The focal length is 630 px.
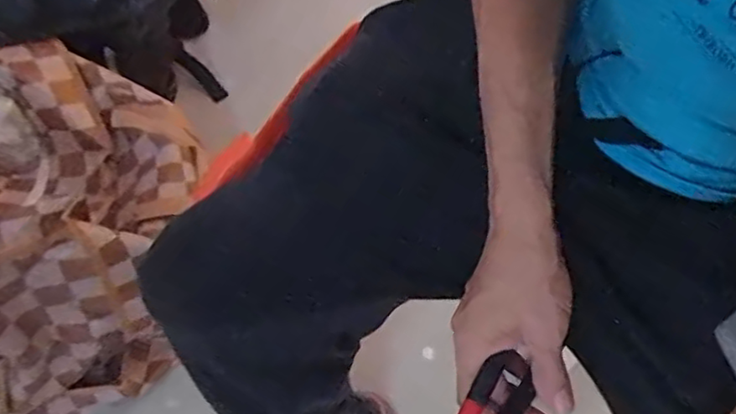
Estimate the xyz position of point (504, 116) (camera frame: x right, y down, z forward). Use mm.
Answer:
(86, -56, 389)

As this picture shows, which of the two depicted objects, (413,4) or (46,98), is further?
(46,98)

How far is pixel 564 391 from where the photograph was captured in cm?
38.8

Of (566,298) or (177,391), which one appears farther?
(177,391)

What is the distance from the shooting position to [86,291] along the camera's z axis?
778 mm

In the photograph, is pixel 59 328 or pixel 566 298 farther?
pixel 59 328

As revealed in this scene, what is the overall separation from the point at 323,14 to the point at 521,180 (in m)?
1.11

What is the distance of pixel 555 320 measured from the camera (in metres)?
0.38

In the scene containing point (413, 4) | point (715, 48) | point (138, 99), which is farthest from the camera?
point (138, 99)

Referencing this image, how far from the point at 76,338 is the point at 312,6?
83.3cm

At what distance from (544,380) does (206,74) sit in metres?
0.98

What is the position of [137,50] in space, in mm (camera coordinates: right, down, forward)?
(-352, -244, 1096)

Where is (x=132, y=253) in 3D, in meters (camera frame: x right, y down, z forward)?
(-0.258, 0.055, 0.769)

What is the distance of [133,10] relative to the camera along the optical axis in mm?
1056

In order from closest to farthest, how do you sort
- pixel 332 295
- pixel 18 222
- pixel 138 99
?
pixel 332 295 < pixel 18 222 < pixel 138 99

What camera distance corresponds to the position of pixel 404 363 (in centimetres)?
89.9

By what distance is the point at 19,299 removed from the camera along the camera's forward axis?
0.76 m

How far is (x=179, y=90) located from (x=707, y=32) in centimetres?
99.1

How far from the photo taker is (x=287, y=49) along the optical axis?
4.484ft

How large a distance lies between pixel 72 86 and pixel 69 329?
35.4 centimetres

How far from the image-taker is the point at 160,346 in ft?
3.10

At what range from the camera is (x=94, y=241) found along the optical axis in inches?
29.06

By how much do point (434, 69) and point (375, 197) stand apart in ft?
0.39
